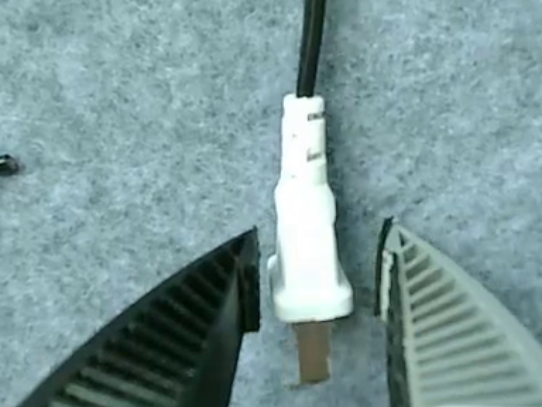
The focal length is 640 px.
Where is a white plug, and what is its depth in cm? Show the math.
Location: (312, 288)
Edges: (283, 100), (316, 321)
Span in the image = √((316 - 283)² + (321 - 100)²) = 223 px
Actual span ≈ 4.1 cm
Depth = focal length · actual span / span in the image = 640 · 4.1 / 223 = 11.8 cm
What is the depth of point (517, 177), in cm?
12.2
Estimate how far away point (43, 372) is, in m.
0.16
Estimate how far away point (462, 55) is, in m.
0.12
